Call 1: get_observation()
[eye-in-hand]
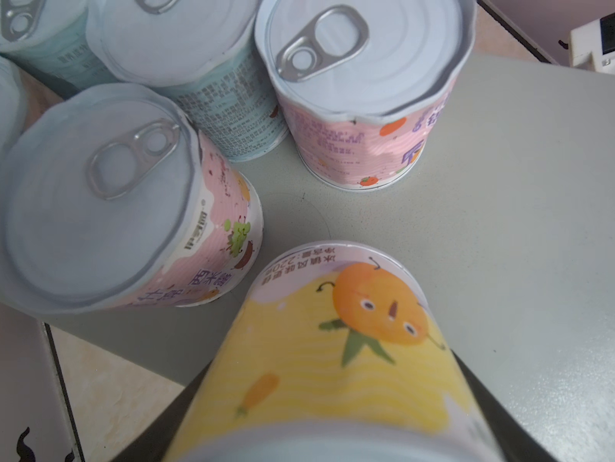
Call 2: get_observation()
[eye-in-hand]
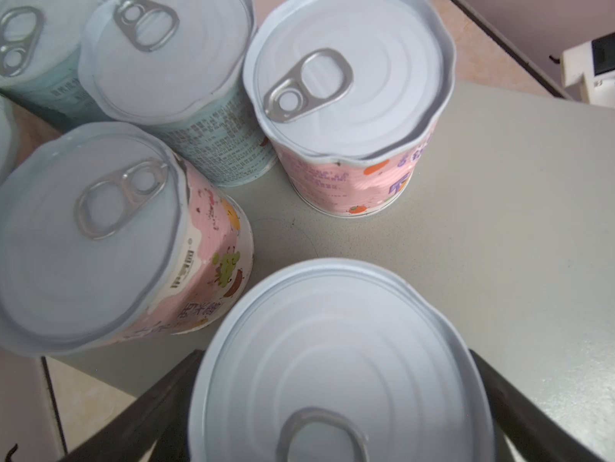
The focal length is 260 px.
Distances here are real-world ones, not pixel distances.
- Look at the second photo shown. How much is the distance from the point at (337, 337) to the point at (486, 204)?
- 4.3 in
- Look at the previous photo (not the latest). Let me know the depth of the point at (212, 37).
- 3.7 in
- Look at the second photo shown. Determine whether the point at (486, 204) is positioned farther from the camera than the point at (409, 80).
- Yes
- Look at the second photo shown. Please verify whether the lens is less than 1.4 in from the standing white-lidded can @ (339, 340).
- No
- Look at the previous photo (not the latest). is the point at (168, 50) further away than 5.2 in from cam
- No
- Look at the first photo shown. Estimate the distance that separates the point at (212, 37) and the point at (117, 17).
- 1.7 in
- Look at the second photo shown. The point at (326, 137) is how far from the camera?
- 3.4 in
